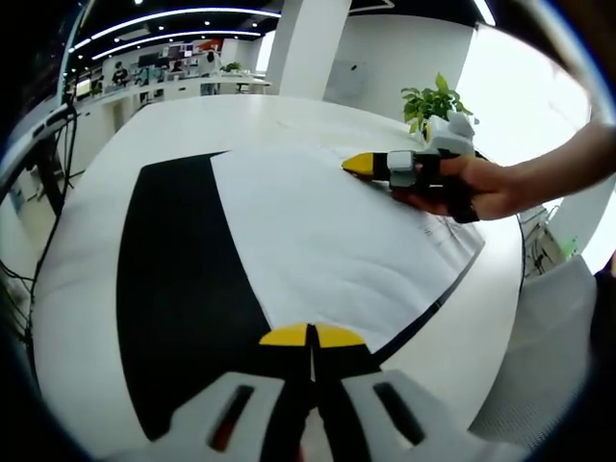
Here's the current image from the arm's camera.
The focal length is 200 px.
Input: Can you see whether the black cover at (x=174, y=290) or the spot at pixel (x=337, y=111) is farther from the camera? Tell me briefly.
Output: Looks like the spot at pixel (x=337, y=111).
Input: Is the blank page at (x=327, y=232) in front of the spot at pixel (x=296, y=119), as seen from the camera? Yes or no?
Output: Yes
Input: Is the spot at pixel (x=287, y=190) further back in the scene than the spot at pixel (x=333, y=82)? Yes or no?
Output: No
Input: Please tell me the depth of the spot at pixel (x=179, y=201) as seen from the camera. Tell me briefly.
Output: Roughly 17.9cm.
